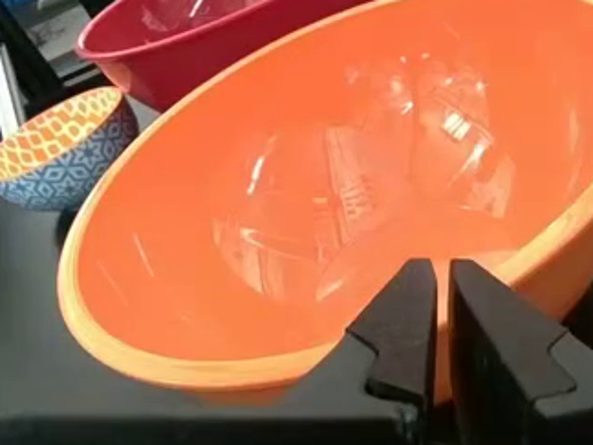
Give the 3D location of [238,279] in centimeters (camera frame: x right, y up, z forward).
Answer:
(-2.1, -2.1, 23.3)

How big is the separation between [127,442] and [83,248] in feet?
0.523

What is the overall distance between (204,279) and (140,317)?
0.043m

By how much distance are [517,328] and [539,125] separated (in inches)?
6.11

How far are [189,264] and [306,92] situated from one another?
3.79 inches

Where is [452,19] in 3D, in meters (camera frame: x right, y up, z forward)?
(0.064, 0.083, 0.231)

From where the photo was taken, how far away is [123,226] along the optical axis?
209 mm

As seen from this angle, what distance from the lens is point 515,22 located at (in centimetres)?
21.0

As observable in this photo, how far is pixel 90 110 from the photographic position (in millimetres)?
494

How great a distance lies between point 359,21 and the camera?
0.255 m

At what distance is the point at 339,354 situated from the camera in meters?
0.070

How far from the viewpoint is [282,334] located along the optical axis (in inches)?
8.80

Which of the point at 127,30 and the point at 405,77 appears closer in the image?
the point at 405,77

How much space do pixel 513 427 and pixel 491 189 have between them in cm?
18.0

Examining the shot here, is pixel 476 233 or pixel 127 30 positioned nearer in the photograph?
pixel 476 233

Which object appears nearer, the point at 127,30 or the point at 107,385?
the point at 107,385

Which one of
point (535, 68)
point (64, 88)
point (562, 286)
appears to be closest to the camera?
point (562, 286)

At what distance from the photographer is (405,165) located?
256mm

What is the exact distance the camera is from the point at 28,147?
480 mm

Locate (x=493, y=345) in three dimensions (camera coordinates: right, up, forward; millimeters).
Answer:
(23, -15, 69)

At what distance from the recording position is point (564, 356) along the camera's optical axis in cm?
6.5

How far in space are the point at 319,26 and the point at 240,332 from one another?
13.8 centimetres

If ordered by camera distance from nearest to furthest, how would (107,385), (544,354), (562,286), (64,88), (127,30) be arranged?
(544,354)
(562,286)
(107,385)
(127,30)
(64,88)
